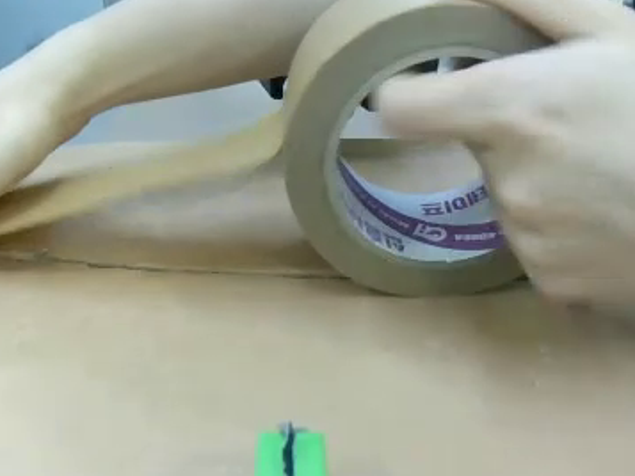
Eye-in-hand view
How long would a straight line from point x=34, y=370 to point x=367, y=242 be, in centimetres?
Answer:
12.4
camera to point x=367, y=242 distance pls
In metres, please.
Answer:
0.222
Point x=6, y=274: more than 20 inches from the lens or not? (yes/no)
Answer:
No
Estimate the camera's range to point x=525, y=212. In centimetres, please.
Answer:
17.8
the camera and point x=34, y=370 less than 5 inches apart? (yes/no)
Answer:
No
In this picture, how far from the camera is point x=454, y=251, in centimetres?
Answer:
23.3
